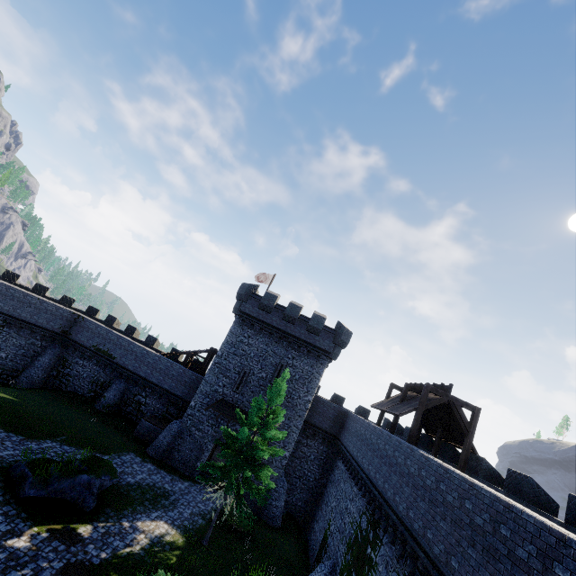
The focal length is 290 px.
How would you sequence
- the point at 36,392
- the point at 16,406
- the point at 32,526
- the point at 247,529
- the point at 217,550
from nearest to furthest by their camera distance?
1. the point at 32,526
2. the point at 217,550
3. the point at 247,529
4. the point at 16,406
5. the point at 36,392

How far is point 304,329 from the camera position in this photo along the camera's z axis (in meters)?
27.4

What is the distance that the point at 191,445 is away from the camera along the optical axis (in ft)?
81.6

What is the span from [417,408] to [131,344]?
1105 inches

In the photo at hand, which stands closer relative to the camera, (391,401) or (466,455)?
(466,455)

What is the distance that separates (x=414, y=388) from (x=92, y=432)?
24.6 meters

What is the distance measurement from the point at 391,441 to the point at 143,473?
17679 mm

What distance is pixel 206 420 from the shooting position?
2556 centimetres

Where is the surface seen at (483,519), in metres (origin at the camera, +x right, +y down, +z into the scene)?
(5.17, 6.12, 7.61)

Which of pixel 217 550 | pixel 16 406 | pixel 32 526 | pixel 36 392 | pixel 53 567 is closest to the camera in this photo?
pixel 53 567

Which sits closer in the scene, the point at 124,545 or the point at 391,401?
the point at 124,545

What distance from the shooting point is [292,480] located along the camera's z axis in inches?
1048

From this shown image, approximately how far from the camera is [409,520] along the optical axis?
35.3 feet

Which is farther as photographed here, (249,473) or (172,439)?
(172,439)

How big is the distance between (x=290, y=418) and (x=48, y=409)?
1971 centimetres

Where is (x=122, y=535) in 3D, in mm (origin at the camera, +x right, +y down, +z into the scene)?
(-8292, 12405, 14461)

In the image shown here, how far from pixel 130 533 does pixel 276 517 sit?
1217 cm

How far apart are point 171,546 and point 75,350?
24.0 metres

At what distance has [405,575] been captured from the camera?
10.4 meters

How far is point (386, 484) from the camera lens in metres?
13.7

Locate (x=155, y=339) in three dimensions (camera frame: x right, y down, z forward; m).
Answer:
(-16.20, 6.32, 35.16)

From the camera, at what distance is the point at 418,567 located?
9492 millimetres

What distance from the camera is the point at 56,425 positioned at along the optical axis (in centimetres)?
2127
